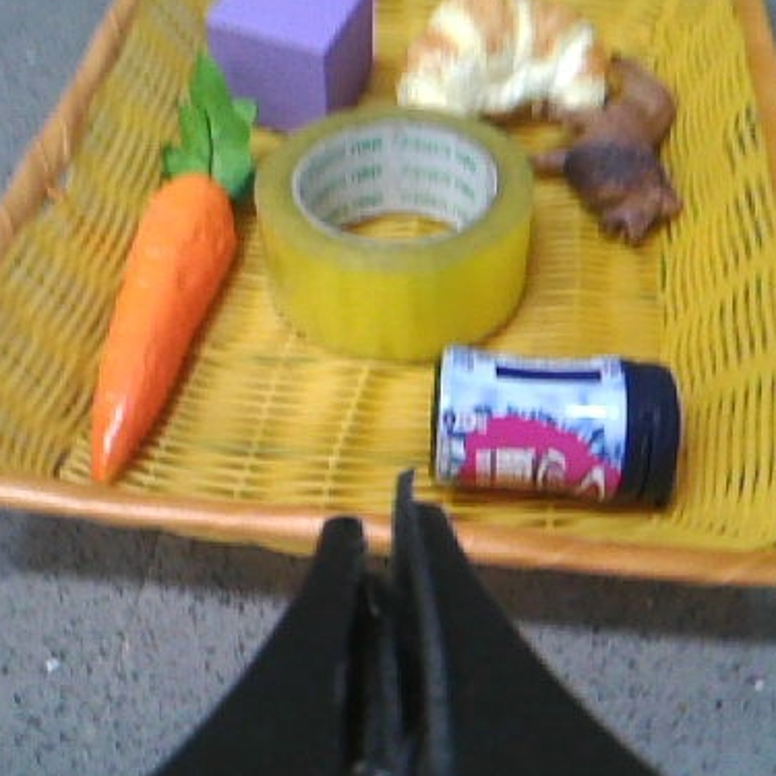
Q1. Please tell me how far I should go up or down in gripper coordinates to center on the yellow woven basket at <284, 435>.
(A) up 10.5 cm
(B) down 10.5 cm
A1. B

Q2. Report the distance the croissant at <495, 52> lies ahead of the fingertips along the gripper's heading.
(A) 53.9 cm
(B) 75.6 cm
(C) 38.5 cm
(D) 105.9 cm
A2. C

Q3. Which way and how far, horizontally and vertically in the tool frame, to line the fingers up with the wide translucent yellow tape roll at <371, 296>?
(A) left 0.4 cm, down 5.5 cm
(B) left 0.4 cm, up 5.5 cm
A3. A

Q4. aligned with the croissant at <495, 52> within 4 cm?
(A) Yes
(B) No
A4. B

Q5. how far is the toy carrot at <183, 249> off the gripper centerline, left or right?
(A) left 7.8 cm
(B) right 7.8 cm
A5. A

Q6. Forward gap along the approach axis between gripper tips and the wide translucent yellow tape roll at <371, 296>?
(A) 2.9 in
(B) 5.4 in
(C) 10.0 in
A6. C

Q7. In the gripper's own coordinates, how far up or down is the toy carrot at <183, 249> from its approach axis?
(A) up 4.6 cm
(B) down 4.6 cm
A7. B

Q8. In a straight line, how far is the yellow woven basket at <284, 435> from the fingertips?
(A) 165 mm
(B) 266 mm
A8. B

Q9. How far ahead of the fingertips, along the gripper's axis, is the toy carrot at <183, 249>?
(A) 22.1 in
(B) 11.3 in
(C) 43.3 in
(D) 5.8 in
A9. B

